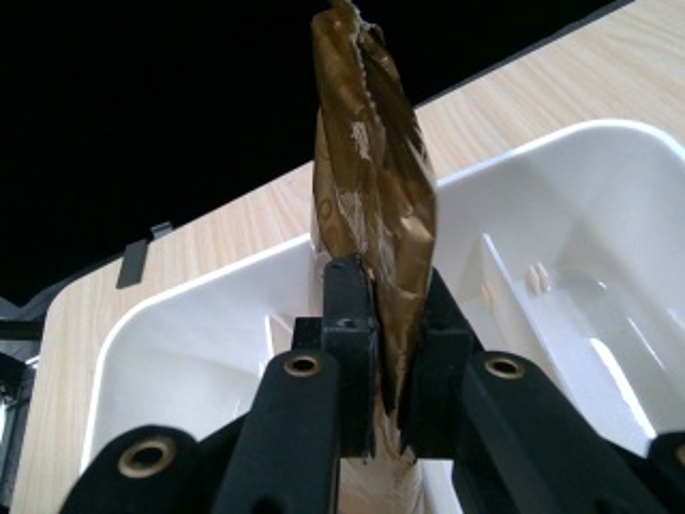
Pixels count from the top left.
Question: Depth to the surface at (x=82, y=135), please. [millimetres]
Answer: approximately 971 millimetres

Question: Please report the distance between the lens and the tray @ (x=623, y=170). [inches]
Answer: approximately 7.1 inches

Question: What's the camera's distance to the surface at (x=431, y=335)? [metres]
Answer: approximately 0.076 metres

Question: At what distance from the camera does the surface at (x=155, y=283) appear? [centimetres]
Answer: approximately 35.4 centimetres

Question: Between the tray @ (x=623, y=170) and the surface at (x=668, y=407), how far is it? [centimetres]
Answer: approximately 9.9 centimetres

